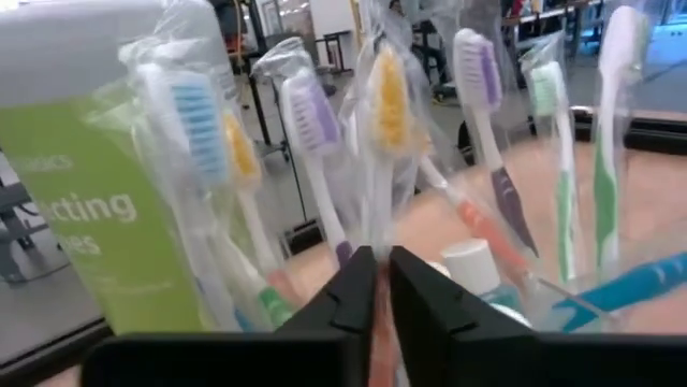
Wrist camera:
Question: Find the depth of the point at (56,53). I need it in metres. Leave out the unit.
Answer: 0.122

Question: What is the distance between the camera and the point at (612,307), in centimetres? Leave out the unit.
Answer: 12.6

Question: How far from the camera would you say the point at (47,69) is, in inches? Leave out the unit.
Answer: 4.8

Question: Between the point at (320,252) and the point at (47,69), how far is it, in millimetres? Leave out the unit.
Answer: 248

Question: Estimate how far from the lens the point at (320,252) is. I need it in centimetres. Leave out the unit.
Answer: 33.5

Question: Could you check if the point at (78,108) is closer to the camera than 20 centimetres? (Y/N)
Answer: Y

